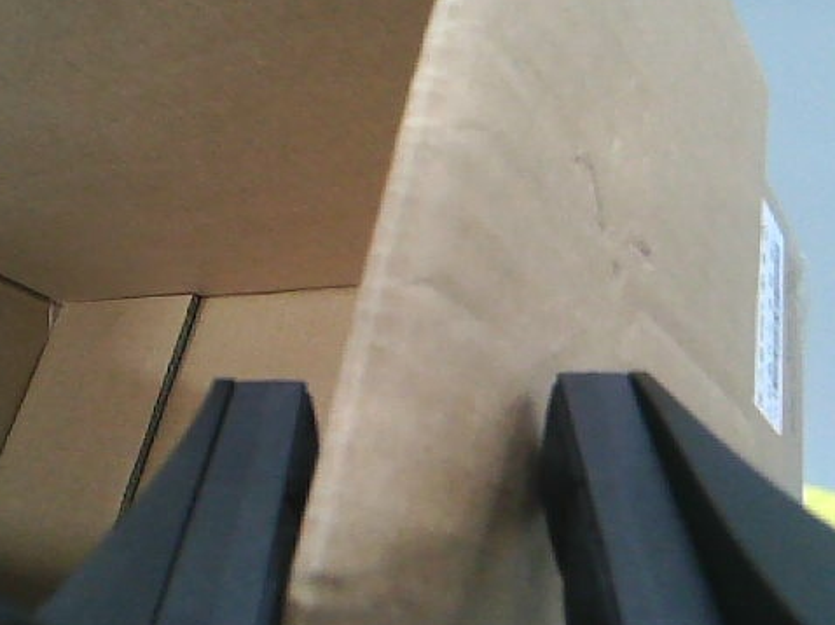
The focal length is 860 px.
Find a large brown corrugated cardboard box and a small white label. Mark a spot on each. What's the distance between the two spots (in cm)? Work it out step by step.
Large brown corrugated cardboard box: pixel (393, 84), depth ≈ 25.5 cm
Small white label: pixel (771, 280), depth ≈ 23.3 cm
Gap across the image ≈ 11.6 cm
Depth gap = 25.5 - 23.3 = 2.2 cm
Distance = √(gap across the image² + depth gap²) = √(11.6² + 2.2²) = 11.8 cm
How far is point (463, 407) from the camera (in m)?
0.102
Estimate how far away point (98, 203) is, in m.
0.344
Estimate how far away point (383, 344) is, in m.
0.096
